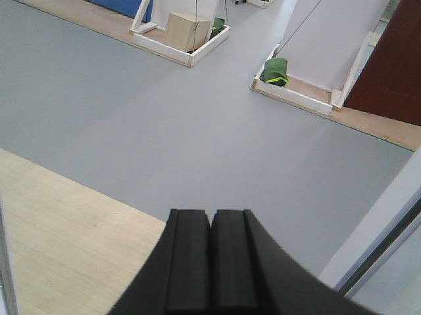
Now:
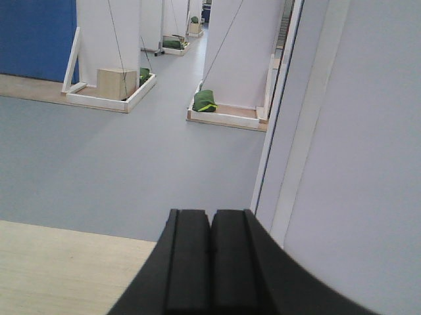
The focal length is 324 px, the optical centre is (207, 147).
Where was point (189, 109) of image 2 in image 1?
[256, 77]
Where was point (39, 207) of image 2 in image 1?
[78, 158]
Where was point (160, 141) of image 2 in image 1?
[216, 109]
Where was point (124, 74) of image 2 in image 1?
[196, 24]
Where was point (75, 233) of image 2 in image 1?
[104, 198]
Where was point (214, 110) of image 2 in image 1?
[283, 84]
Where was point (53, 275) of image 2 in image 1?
[72, 241]
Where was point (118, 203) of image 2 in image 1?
[155, 172]
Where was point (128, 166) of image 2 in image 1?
[176, 131]
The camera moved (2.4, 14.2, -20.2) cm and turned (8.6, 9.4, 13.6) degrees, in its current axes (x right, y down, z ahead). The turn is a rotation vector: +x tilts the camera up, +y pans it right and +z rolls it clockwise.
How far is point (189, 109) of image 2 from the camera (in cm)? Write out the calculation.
Same point in image 1: (256, 77)
Lens distortion: small
Without the rotation = (256, 77) rotated by (-8.6, -9.4, -13.6) degrees = (191, 124)
Shift in y = 124 - 109 = 15 px
Pixels from centre = 124 - 147 = -23 px
Depth = (focal length * move down - pixels from centre * move ahead) / shift = (324 * 14.2 - (-23) * (-20.2)) / 15 = (4600.8 - 464.6) / 15 = 4136.2 / 15 = 275.7 cm
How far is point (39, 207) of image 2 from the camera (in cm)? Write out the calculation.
Same point in image 1: (78, 158)
Lens distortion: small
Without the rotation = (78, 158) rotated by (-8.6, -9.4, -13.6) degrees = (21, 250)
Shift in y = 250 - 207 = 43 px
Pixels from centre = 250 - 147 = 103 px
Depth = (focal length * move down - pixels from centre * move ahead) / shift = (324 * 14.2 - 103 * (-20.2)) / 43 = (4600.8 - (-2080.6)) / 43 = 6681.4 / 43 = 155.4 cm
